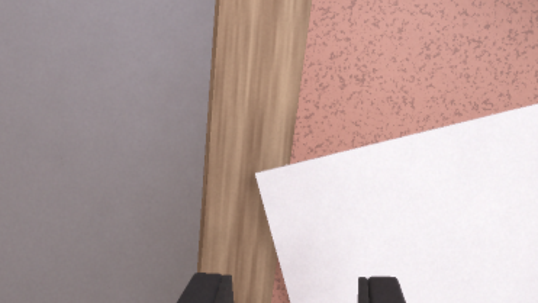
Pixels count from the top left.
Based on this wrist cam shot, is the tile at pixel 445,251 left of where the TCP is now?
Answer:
Nope.
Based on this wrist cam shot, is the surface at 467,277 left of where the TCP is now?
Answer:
Nope.
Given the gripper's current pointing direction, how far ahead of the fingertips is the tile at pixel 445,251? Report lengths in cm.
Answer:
Still 7.4 cm.
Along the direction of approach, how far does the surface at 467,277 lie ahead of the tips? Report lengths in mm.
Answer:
72 mm in the pointing direction.
